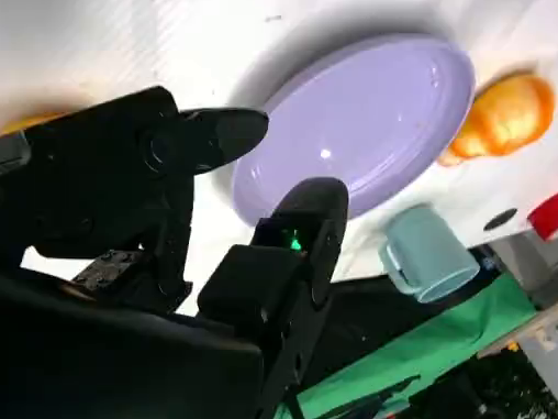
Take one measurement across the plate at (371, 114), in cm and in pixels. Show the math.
Physical size ≈ 18.2 cm
Edge pixels: (235, 208), (465, 55)
Size in pixels = √((465 - 235)² + (208 - 55)²) = 276 px
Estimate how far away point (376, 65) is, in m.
0.28
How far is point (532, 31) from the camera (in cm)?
32.0
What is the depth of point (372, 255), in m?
0.59
